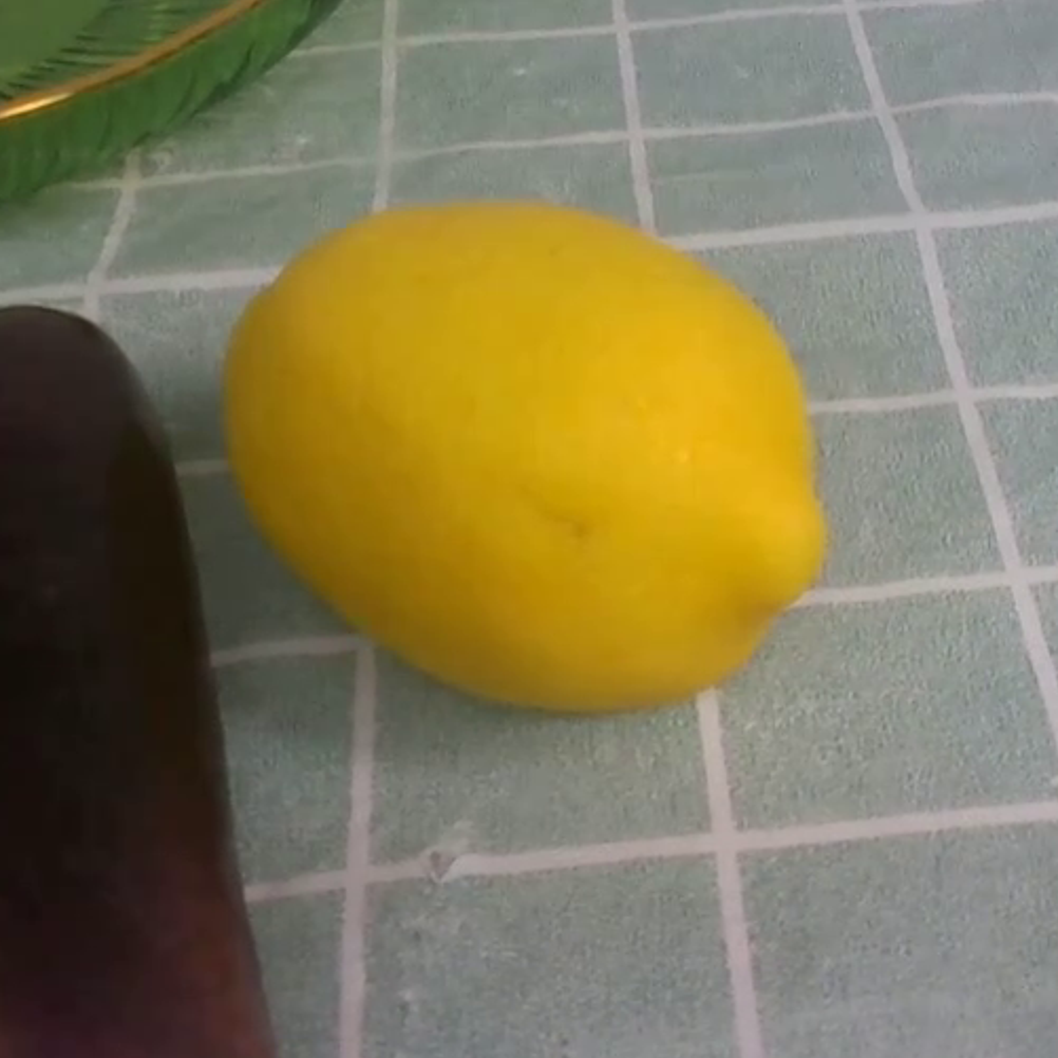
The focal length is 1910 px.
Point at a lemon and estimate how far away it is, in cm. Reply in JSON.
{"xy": [514, 385], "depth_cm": 23.7}
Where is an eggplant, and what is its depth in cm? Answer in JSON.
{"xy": [26, 575], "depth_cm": 22.3}
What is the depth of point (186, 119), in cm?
36.2
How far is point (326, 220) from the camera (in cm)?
35.7
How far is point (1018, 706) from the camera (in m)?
0.271
